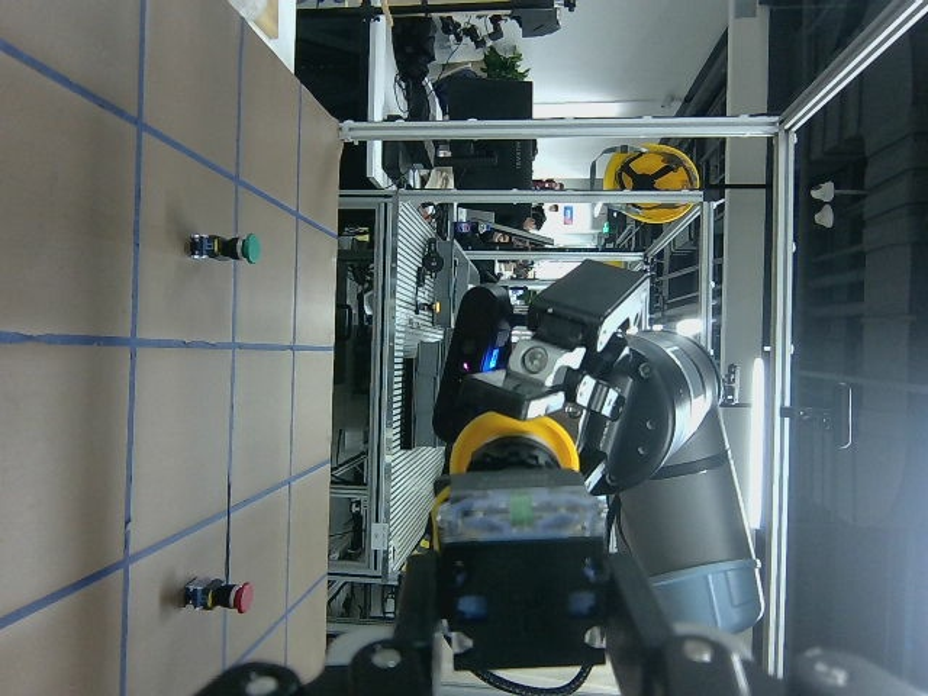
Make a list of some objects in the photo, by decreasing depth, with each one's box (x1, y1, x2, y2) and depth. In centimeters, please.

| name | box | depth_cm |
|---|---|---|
| green push button | [241, 233, 261, 264] | 86.0 |
| red push button | [233, 583, 254, 613] | 85.7 |

